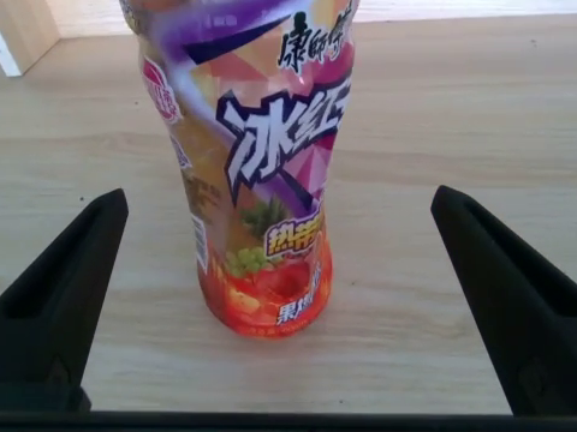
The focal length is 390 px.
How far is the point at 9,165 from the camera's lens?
298 millimetres

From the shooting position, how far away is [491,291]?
0.095 m

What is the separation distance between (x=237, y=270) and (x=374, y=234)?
109 mm

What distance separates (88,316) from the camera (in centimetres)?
8.6

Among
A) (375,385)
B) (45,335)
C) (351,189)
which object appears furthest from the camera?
(351,189)

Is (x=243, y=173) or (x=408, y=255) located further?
(x=408, y=255)

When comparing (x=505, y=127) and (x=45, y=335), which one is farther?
(x=505, y=127)

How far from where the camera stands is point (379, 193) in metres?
0.264

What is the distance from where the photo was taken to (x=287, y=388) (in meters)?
0.179

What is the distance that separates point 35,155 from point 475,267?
333mm

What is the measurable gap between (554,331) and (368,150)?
232 millimetres

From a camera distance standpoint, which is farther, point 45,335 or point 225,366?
point 225,366

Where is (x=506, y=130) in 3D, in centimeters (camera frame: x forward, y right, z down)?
(30.9, 16.4, -6.5)

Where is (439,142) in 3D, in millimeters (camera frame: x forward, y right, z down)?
(301, 112, -55)

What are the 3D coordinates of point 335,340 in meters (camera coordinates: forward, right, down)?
(0.194, 0.023, 0.061)

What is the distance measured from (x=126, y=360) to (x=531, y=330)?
0.172 m

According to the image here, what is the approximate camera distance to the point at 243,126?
10.8 centimetres

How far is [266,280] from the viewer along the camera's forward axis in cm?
16.3

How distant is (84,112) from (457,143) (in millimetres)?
320

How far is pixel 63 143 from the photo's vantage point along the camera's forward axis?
1.035 feet

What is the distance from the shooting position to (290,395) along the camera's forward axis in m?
0.176

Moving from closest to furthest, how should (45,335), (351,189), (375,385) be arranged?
(45,335)
(375,385)
(351,189)

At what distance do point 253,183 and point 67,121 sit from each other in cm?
29.6
